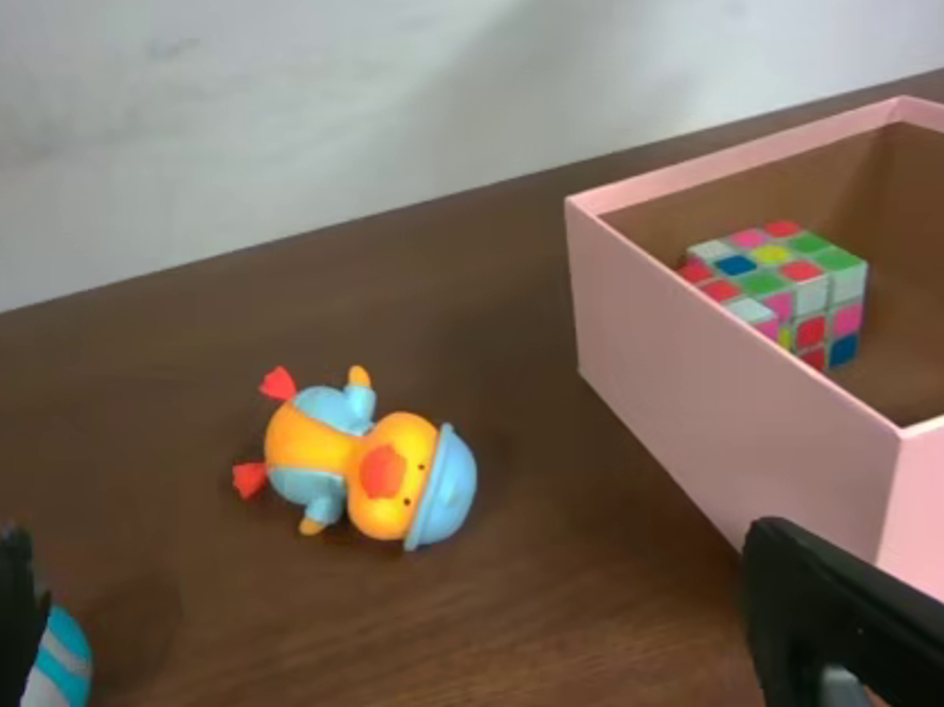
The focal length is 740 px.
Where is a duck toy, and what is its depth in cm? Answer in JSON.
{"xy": [382, 470], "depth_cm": 29.1}
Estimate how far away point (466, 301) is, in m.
0.479
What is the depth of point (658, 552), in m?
0.288
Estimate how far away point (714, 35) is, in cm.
61.3
